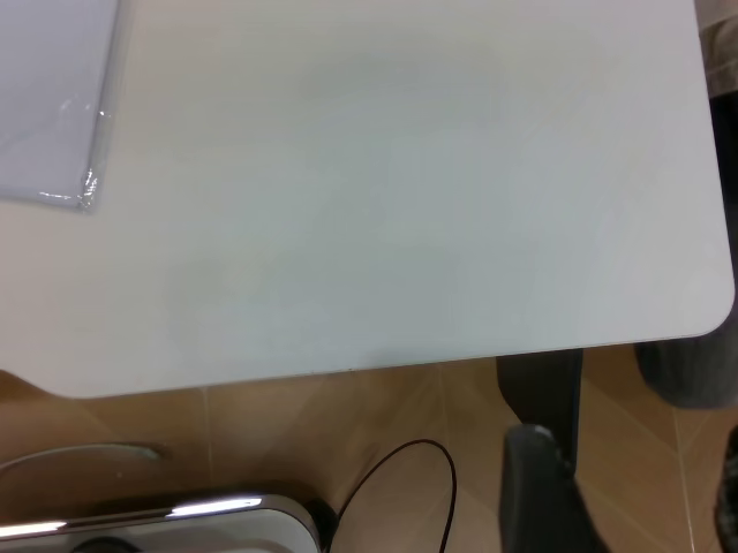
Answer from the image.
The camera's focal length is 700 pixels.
range to the surface at (377, 52) ... 42.9 cm.
the surface at (662, 167) distance from viewpoint ... 43.3 cm.
the surface at (507, 343) observed depth ... 41.9 cm.
viewer distance to the surface at (366, 323) ... 41.4 cm.
camera depth of the surface at (399, 171) ... 42.3 cm.
the surface at (235, 300) camera distance ... 41.1 cm.
